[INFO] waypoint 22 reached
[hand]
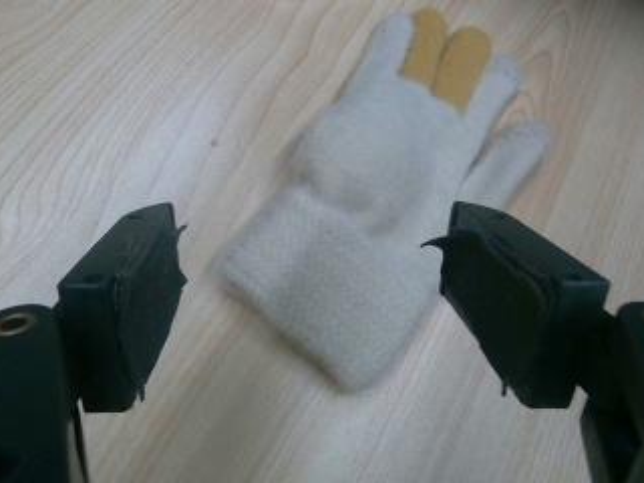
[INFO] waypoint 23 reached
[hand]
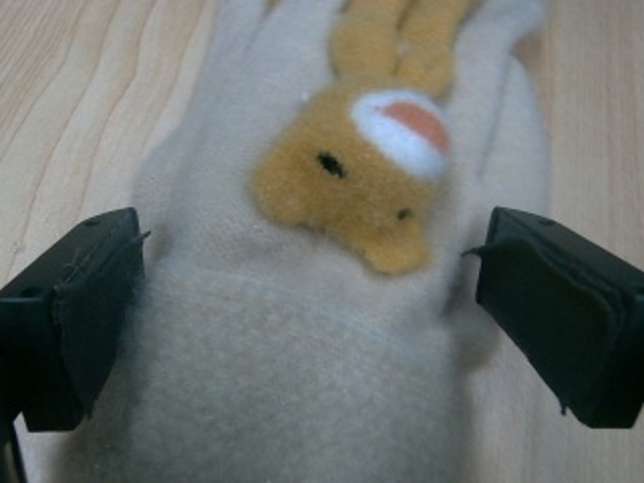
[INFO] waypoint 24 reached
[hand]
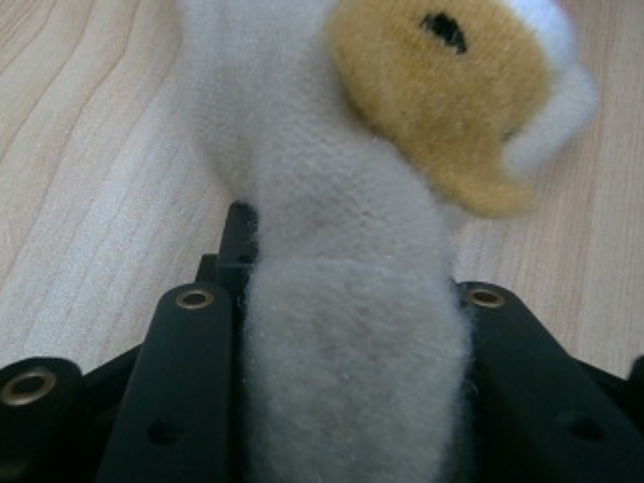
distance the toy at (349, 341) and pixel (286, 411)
Roughly 0.014 m.
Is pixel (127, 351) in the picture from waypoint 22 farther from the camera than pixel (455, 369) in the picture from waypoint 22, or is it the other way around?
Pixel (455, 369) in the picture from waypoint 22.
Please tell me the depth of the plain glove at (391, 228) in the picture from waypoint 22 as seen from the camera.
Roughly 0.184 m.
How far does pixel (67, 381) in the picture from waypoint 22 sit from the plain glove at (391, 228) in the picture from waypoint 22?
Roughly 0.143 m.
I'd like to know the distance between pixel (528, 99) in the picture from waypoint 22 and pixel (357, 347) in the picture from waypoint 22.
Roughly 0.175 m.
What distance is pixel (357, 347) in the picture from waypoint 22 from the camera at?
Roughly 0.162 m.
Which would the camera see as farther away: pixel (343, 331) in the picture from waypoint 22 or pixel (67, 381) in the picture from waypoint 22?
Pixel (343, 331) in the picture from waypoint 22.
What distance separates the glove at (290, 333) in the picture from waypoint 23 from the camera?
Roughly 0.081 m.
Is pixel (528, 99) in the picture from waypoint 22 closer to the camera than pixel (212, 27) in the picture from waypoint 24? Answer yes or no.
No.
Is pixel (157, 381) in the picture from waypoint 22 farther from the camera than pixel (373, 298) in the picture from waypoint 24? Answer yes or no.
Yes.
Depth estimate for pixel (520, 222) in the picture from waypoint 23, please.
Roughly 0.092 m.
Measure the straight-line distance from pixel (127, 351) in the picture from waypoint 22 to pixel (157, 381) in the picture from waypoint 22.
Roughly 0.094 m.
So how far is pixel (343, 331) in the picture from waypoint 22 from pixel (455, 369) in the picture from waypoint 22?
Roughly 0.056 m.
